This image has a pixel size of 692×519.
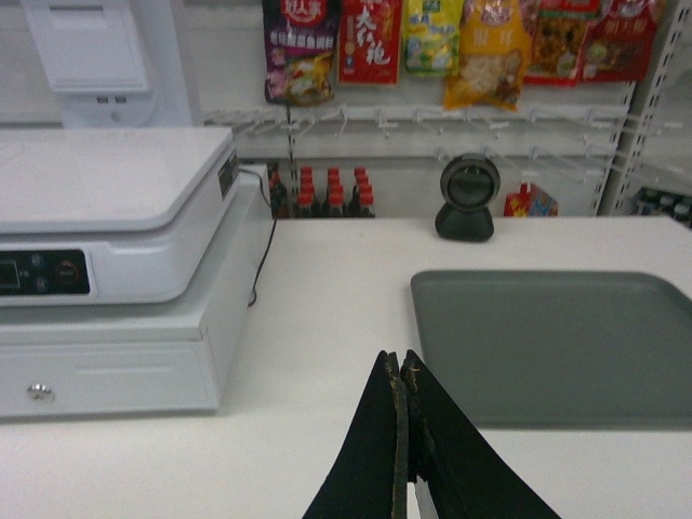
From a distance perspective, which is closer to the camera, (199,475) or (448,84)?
(199,475)

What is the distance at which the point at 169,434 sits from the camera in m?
0.378

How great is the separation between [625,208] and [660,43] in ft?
1.391

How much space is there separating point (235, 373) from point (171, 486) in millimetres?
123

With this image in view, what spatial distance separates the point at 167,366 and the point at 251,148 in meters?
0.877

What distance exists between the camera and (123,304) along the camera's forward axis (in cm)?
35.3

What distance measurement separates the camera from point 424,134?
44.70 inches

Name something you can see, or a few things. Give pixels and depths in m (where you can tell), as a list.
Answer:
- white cash register (109, 271): 0.320 m
- silver tray (551, 346)

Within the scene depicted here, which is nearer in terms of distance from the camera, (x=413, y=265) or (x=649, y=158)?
(x=413, y=265)

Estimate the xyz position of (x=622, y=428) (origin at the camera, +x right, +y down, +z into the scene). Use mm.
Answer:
(238, 144, 390)

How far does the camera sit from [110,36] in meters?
0.528

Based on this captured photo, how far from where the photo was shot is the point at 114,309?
1.140ft

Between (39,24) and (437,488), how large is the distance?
67.9 centimetres

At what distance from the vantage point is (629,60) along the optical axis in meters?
1.026

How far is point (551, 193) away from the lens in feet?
4.074

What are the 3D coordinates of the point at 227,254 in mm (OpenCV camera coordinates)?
(-129, -14, 437)

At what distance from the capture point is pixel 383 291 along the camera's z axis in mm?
579

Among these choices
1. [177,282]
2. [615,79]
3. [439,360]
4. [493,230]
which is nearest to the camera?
[177,282]
